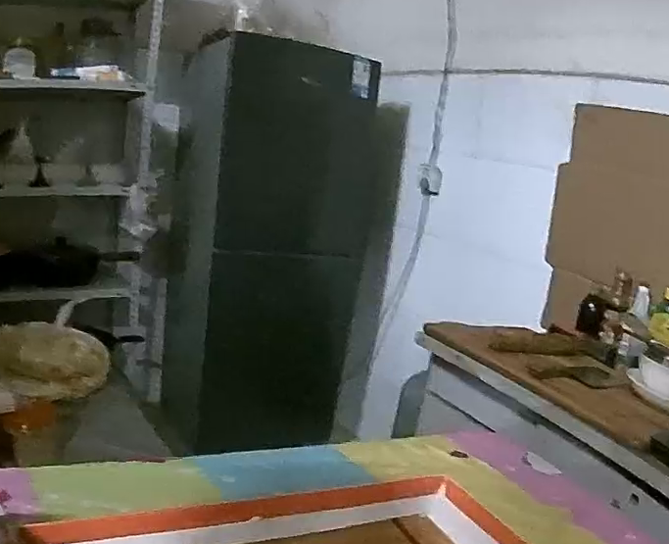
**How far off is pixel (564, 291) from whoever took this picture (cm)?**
165.1cm.

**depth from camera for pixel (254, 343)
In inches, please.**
81.6in.

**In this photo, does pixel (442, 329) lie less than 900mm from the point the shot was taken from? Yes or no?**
No.

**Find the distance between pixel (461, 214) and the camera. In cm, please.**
204.7cm.

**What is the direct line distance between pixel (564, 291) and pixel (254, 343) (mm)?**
1060mm.

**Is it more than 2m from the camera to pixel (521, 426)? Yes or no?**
No.

